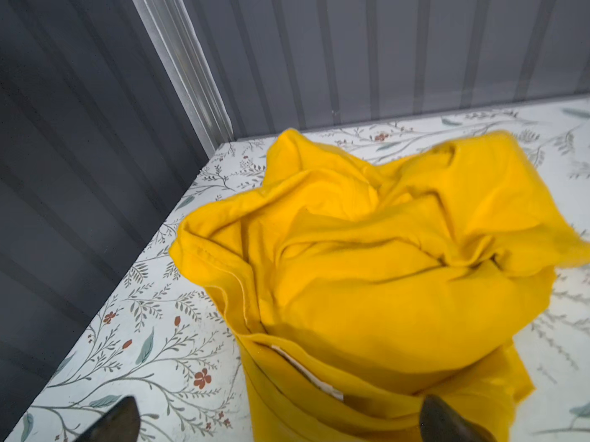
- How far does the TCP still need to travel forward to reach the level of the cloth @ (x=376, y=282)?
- 3.3 inches.
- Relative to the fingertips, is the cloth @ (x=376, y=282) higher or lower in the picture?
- Higher.
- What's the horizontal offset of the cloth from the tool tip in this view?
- 2.4 inches right.
